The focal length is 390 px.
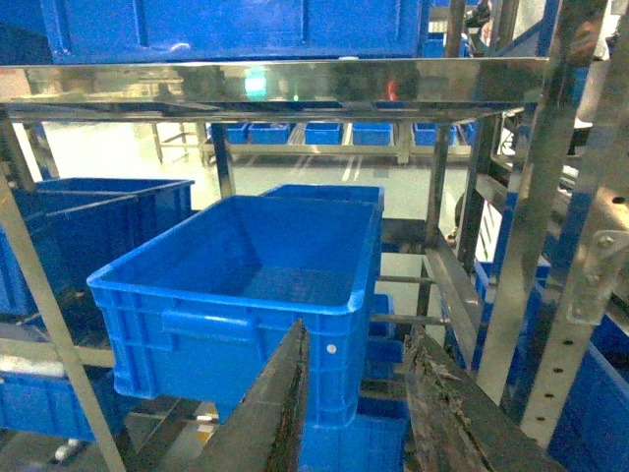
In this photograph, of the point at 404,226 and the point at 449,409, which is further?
the point at 404,226

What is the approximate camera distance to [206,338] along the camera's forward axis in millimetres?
445

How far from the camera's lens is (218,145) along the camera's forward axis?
3.906 ft

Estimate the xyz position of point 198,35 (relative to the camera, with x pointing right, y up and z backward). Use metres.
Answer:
(-0.138, 0.239, -0.448)

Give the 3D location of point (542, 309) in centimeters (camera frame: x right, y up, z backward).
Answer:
(29.4, -8.5, -51.8)

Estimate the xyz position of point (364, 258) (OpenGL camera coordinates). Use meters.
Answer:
(0.060, -0.018, -0.531)

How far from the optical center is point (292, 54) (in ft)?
1.430

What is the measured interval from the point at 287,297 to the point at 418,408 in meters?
0.691

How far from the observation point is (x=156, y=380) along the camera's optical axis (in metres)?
0.493

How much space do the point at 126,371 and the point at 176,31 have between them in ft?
1.368

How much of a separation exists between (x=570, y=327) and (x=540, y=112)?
0.945ft

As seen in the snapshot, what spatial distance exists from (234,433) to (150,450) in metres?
1.022

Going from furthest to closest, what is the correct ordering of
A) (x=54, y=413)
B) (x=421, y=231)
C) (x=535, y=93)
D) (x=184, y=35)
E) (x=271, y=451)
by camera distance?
(x=421, y=231) > (x=54, y=413) > (x=184, y=35) > (x=535, y=93) > (x=271, y=451)

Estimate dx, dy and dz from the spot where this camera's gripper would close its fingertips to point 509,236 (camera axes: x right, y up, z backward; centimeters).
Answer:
(20.3, 3.2, -33.6)

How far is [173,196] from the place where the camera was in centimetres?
121.6

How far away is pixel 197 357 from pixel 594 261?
18.81 inches

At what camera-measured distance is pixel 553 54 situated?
348 mm

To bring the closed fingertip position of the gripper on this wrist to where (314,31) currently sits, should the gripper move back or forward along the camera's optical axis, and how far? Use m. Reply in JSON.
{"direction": "forward", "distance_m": 0.327}

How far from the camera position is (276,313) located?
1.356 feet

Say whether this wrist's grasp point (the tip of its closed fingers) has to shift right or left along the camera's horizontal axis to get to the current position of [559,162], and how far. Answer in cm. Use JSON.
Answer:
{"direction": "right", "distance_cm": 23.0}

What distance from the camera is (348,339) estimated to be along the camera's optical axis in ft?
1.381

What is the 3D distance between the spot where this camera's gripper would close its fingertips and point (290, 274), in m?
0.755

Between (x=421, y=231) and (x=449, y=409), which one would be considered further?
(x=421, y=231)

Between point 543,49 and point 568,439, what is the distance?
26.00 inches

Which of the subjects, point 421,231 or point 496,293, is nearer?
point 496,293

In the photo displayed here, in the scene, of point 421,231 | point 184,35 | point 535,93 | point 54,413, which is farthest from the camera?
point 421,231

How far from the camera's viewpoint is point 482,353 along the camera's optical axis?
0.512 m
